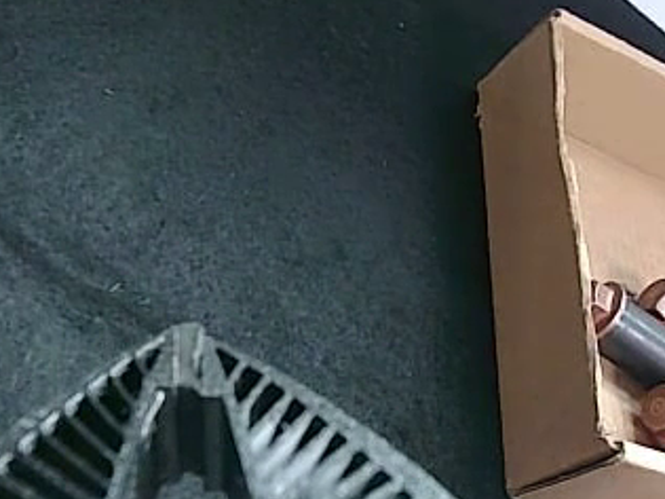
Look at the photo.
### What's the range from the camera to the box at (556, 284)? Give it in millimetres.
345 mm.

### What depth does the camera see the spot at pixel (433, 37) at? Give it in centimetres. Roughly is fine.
43 cm.

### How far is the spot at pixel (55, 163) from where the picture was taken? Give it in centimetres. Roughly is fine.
28 cm.

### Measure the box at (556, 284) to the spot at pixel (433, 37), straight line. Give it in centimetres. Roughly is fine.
14 cm.

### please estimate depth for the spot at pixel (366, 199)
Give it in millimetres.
349 mm.

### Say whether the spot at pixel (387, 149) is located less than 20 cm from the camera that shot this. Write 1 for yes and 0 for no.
0

